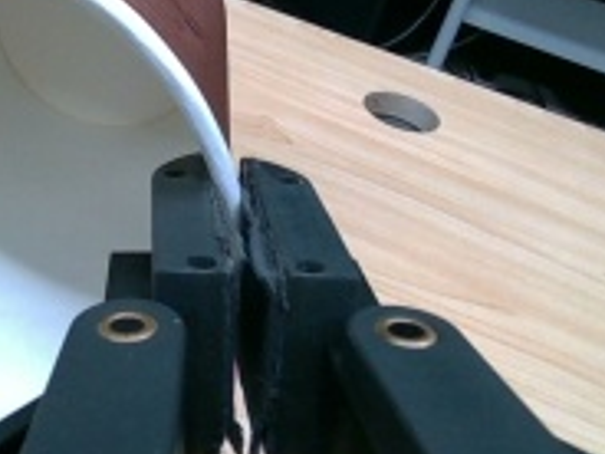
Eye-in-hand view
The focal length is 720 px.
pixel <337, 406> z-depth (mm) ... 81
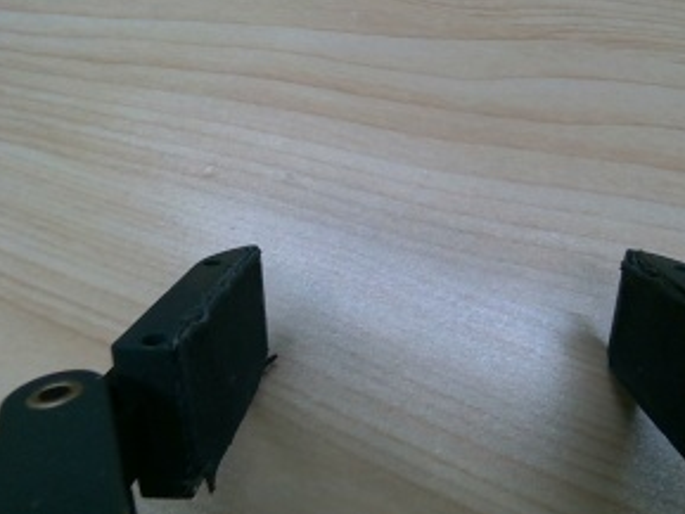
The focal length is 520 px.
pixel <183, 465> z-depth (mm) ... 67
